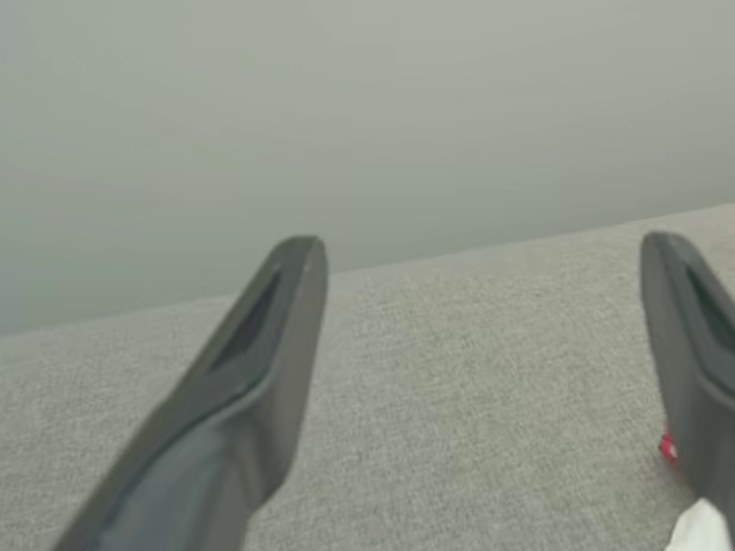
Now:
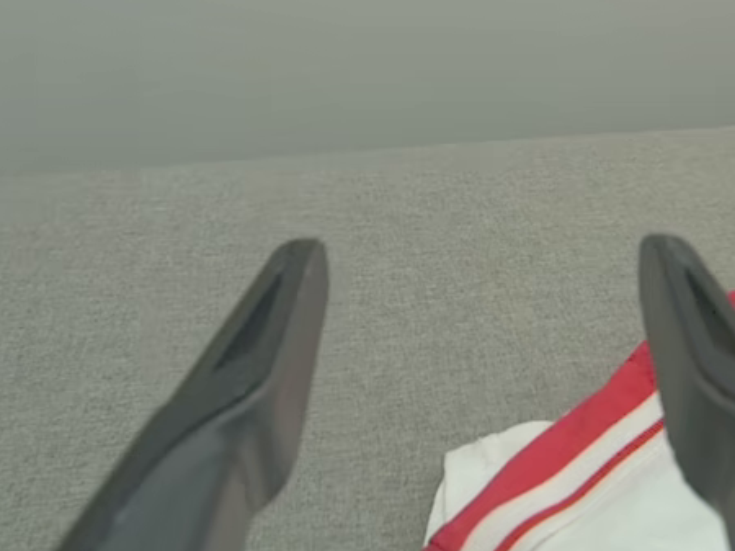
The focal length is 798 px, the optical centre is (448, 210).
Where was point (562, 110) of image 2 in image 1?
[424, 208]
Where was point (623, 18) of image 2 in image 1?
[476, 113]
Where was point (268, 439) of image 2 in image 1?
on the gripper
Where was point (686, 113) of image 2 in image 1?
[552, 199]
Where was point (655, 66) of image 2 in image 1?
[515, 156]
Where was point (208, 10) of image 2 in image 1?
[21, 141]
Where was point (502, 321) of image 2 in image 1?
out of view
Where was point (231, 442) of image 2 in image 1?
on the gripper
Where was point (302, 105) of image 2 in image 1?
[141, 230]
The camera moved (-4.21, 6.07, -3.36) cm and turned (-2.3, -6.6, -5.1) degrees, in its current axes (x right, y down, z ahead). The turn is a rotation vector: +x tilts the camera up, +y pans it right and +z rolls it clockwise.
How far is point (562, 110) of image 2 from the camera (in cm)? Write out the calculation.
Same point in image 1: (424, 208)
Lens distortion: small
With the camera's turn undone = (424, 208) rotated by (2.3, 6.6, 5.1) degrees = (518, 178)
Shift in y = 178 − 110 = 68 px
Pixels from centre = 178 − 210 = -32 px
Depth = (focal length × move down − pixels from centre × move ahead) ÷ shift = (798 × 6.07 − (-32) × (-3.36)) ÷ 68 = (4843.86 − 107.52) ÷ 68 = 4736.34 ÷ 68 = 69.7 cm
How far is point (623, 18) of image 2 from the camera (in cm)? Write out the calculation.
Same point in image 1: (476, 113)
Lens distortion: small
With the camera's turn undone = (476, 113) rotated by (2.3, 6.6, 5.1) degrees = (579, 86)
Shift in y = 86 − 18 = 68 px
Pixels from centre = 86 − 210 = -124 px
Depth = (focal length × move down − pixels from centre × move ahead) ÷ shift = (798 × 6.07 − (-124) × (-3.36)) ÷ 68 = (4843.86 − 416.64) ÷ 68 = 4427.22 ÷ 68 = 65.1 cm
